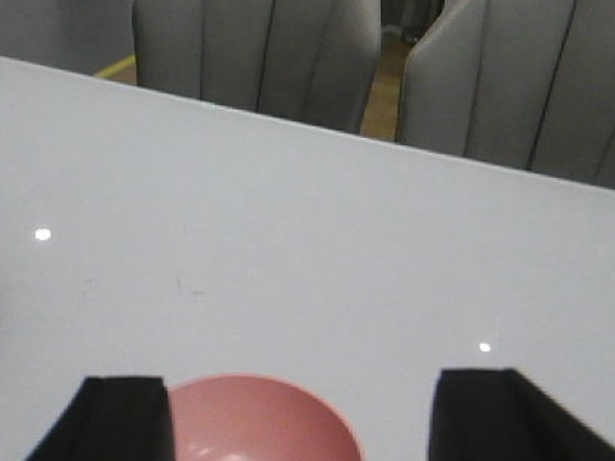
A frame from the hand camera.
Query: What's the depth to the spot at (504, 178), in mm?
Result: 862 mm
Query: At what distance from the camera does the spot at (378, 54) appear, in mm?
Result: 1257 mm
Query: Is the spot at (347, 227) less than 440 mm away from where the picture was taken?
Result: no
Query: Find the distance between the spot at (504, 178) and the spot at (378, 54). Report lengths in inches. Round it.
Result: 19 in
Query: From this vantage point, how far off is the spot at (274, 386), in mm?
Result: 443 mm
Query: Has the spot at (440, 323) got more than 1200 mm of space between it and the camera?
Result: no
